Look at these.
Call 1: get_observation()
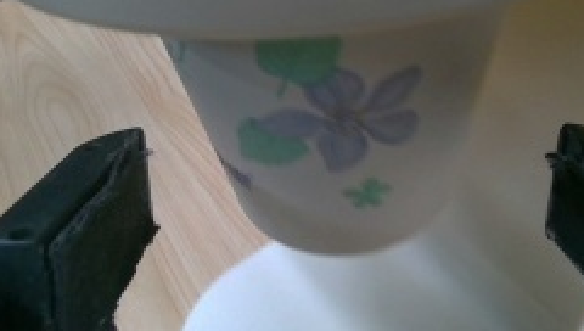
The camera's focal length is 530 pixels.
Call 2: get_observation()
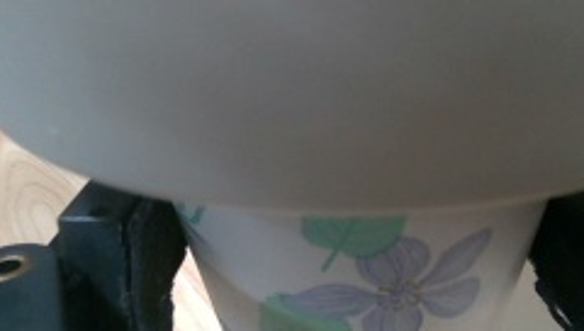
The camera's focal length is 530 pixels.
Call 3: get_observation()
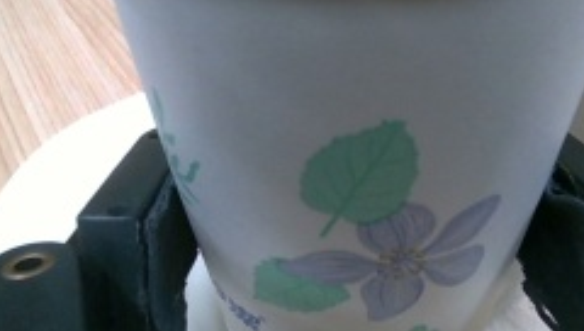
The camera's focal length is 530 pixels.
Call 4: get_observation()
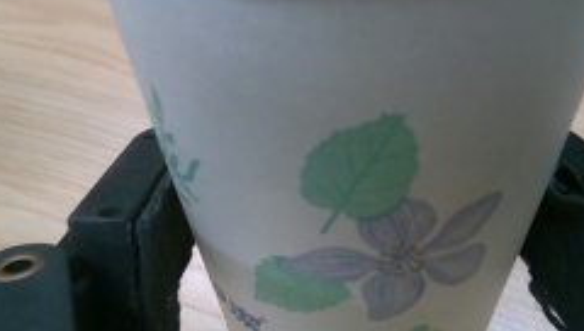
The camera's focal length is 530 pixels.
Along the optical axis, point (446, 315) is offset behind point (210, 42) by 2.5cm.
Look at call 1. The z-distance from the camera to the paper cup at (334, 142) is 8.2cm.
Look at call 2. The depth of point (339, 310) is 6.4cm.
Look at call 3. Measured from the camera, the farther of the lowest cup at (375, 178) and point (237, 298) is point (237, 298).
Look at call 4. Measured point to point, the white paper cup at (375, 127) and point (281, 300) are 3.0cm apart.
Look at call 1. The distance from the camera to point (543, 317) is 16.8cm.
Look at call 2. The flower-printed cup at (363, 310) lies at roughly 6.4cm from the camera.
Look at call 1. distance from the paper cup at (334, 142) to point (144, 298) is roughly 16.8cm
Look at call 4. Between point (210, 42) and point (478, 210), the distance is 3.3cm.
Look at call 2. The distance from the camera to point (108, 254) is 6.7cm.
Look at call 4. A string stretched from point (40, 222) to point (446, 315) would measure 16.8cm.
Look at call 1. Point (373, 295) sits 20.1cm from the camera.
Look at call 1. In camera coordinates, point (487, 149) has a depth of 14.7cm.
